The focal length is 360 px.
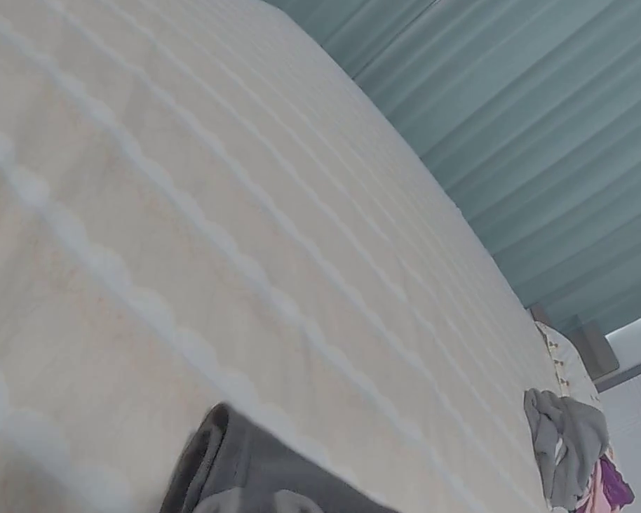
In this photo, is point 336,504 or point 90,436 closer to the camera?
point 90,436

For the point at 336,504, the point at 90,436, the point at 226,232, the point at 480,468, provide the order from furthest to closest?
the point at 480,468
the point at 226,232
the point at 336,504
the point at 90,436

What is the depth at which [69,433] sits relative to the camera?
0.10m

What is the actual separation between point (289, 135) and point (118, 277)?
300 millimetres

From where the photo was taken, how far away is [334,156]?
482mm

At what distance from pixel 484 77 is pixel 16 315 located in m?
1.63

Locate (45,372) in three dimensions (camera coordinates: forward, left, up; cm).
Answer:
(10.2, 9.7, -3.9)

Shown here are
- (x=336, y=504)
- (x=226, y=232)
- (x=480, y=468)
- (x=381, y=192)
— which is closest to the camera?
(x=336, y=504)

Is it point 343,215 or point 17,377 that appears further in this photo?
point 343,215

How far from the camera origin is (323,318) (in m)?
0.25

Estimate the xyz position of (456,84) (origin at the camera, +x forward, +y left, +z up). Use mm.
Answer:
(1386, -548, 685)

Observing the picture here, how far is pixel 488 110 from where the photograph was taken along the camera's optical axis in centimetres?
139.7

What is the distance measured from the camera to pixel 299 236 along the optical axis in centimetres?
29.2

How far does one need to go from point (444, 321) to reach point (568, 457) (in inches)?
13.83

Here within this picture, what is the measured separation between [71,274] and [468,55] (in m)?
1.59

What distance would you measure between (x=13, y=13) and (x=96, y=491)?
0.32 m

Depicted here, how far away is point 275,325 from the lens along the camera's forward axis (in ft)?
0.70

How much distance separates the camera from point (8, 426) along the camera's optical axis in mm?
82

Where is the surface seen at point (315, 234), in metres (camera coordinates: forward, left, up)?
(0.314, 0.004, 0.019)

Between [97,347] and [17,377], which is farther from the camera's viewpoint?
[97,347]

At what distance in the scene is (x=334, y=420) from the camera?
0.667 feet

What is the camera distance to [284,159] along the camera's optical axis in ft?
1.16

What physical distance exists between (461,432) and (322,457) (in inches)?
8.41
